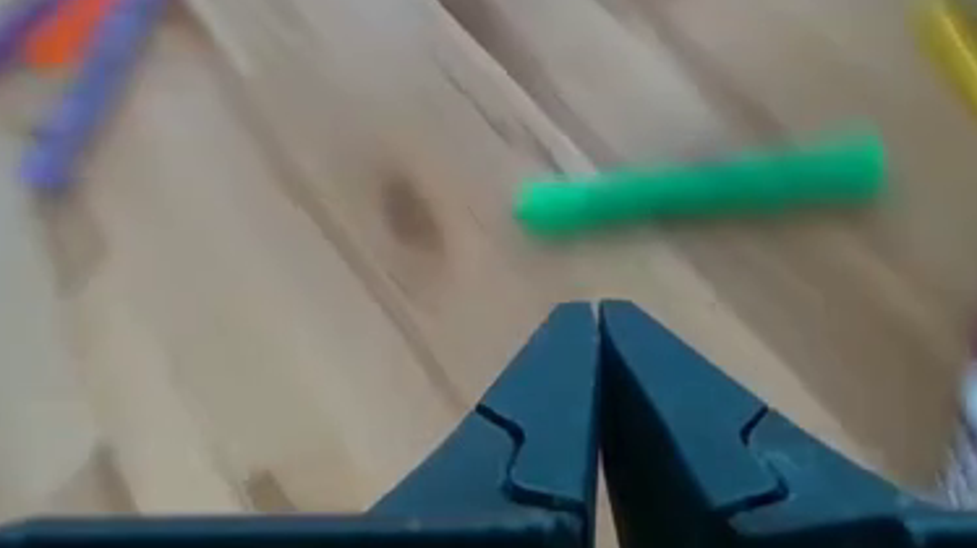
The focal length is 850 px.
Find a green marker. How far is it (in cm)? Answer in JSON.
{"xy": [824, 173], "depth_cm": 26.3}
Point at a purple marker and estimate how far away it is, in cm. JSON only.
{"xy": [69, 131], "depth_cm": 39.7}
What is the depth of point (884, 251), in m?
0.262
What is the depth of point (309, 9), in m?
0.382
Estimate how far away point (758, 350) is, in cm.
26.7
